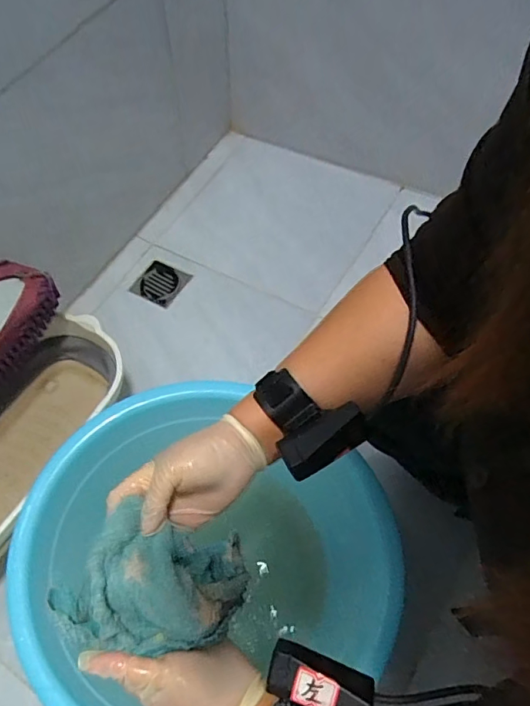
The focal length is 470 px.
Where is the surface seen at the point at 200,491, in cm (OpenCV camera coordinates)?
(-5.4, 11.7, 37.5)

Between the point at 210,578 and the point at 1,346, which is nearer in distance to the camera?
the point at 210,578

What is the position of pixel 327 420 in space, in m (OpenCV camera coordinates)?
(0.046, 0.055, 0.368)

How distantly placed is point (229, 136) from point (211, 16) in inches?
9.45

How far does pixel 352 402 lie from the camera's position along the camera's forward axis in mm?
375

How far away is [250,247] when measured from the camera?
3.525 feet

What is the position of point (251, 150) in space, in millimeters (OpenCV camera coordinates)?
(-42, -447, 1186)

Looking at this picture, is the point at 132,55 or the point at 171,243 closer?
the point at 132,55

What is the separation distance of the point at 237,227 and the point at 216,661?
3.057ft

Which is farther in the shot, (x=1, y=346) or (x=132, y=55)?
(x=132, y=55)

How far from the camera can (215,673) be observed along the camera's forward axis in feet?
0.97

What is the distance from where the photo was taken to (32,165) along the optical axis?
770mm

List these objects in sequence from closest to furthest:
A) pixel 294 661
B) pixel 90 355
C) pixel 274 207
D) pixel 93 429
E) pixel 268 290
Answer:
pixel 294 661, pixel 93 429, pixel 90 355, pixel 268 290, pixel 274 207

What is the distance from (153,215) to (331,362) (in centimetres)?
79.5

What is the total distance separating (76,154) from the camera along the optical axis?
32.96 inches

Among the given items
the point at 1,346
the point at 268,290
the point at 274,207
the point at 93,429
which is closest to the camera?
the point at 93,429

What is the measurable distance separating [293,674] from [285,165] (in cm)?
108.3

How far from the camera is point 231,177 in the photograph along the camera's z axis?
1.15m

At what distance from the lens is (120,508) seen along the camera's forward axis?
1.146 ft

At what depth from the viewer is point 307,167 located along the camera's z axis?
1.16 meters

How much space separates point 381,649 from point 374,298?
0.36 metres

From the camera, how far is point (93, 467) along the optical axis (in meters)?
0.61

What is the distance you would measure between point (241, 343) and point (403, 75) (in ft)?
1.90
